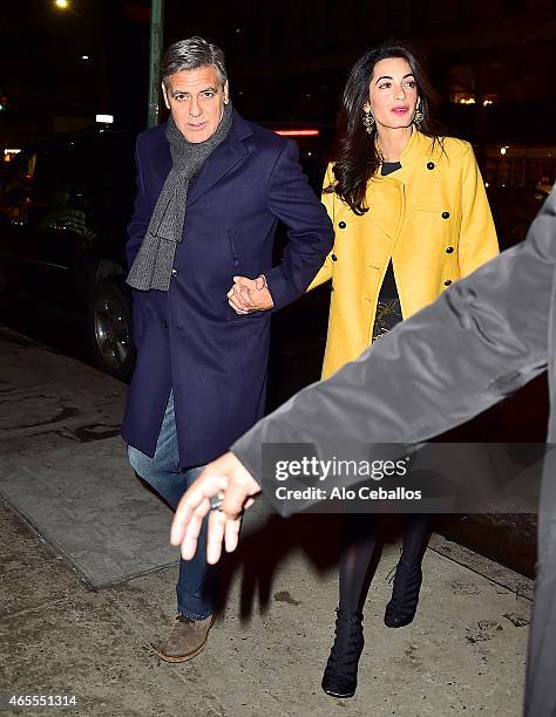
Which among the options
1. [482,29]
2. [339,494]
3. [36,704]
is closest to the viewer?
[339,494]

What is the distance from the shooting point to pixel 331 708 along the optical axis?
9.46ft

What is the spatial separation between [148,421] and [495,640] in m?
1.55

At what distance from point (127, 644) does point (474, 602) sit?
1.41 metres

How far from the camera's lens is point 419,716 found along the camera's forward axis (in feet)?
9.30

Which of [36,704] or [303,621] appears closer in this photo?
[36,704]

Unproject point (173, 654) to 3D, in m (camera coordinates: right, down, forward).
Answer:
(-0.38, 1.07, 3.10)

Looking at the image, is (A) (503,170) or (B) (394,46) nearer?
(B) (394,46)

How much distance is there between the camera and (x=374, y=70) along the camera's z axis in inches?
124

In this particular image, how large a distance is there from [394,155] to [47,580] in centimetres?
226

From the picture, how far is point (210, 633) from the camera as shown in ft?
10.8

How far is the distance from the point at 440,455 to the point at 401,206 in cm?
103

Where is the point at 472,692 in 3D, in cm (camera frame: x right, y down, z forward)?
(67, 115, 296)

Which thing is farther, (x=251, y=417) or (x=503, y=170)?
(x=503, y=170)

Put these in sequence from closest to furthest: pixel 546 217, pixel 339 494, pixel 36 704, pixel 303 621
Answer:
pixel 546 217 < pixel 339 494 < pixel 36 704 < pixel 303 621

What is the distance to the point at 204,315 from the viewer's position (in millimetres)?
3055

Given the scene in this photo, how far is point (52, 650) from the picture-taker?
3137mm

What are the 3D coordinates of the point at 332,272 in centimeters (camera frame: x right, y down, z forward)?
(21, -33, 328)

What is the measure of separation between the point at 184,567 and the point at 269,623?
463 mm

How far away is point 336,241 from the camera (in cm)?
322

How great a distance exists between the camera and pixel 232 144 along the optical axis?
3006 mm

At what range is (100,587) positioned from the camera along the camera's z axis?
360cm

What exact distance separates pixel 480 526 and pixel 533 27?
2643 cm
